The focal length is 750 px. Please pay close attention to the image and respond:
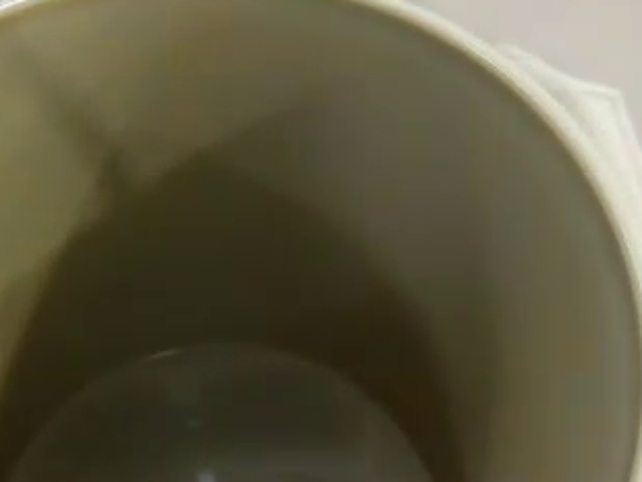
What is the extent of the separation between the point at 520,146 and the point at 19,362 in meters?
0.094

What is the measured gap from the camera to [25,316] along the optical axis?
0.128 m

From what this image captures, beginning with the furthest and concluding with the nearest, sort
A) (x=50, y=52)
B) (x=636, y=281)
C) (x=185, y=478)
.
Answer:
(x=185, y=478) → (x=50, y=52) → (x=636, y=281)

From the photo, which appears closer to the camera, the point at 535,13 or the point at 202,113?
the point at 202,113

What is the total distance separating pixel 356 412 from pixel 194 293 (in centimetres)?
4.0

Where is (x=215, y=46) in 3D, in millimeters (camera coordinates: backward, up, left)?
(-112, 30, 15)

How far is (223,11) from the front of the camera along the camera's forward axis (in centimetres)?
10.9

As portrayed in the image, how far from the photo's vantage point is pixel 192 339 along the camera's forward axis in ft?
0.488

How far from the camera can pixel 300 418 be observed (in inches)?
5.85

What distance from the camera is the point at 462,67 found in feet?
0.326

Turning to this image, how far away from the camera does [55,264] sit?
0.416ft

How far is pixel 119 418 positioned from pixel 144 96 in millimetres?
67

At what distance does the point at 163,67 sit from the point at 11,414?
71 millimetres

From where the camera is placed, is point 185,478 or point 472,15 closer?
point 185,478

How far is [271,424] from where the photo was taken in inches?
5.87

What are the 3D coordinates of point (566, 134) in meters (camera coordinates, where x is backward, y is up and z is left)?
(-0.091, 0.014, -0.031)

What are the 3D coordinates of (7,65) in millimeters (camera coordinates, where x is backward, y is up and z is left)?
(-105, 28, 46)

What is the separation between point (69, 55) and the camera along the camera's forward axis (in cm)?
10.9

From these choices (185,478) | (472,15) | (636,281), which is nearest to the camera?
(636,281)

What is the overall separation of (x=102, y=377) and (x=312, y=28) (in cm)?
8.2

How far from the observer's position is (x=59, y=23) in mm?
106
